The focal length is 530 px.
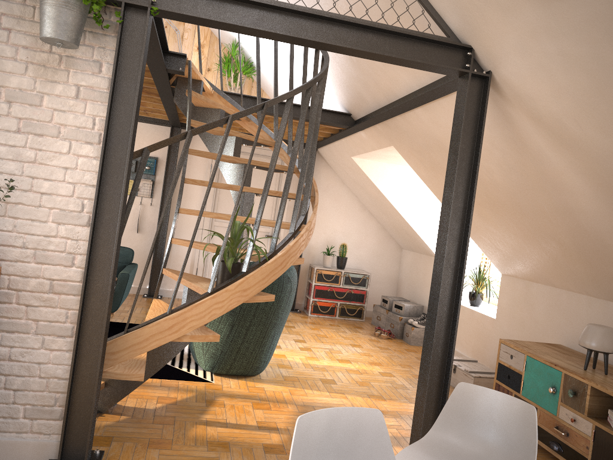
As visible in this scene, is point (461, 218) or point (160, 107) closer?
point (461, 218)

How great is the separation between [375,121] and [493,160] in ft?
4.45

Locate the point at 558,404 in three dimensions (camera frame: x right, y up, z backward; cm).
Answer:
(168, -132, -355)

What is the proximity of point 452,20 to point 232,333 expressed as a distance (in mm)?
2821

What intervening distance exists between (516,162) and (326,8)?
6.06 feet

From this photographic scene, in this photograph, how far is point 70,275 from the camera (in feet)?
8.90

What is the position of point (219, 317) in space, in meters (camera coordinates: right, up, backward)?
(-0.70, -0.89, -4.27)

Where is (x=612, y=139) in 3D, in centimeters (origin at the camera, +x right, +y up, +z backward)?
(155, 34, -268)

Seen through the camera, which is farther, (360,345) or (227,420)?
(360,345)

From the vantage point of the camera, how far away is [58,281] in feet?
8.87

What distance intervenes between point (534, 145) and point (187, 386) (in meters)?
2.99

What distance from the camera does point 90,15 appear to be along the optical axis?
2.71 metres

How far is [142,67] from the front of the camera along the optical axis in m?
2.67

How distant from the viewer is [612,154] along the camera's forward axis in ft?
9.08

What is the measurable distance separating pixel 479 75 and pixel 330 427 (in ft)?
7.40

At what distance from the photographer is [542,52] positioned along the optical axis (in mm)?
2618

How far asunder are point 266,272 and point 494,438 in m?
1.67

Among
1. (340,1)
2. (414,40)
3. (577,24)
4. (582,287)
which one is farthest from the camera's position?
(582,287)

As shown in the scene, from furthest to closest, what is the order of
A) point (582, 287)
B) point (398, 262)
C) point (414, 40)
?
point (398, 262) > point (582, 287) > point (414, 40)

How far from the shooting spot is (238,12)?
9.24 feet

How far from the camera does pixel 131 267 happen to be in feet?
18.8

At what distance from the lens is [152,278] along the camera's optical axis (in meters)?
7.28

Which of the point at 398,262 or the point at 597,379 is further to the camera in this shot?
the point at 398,262
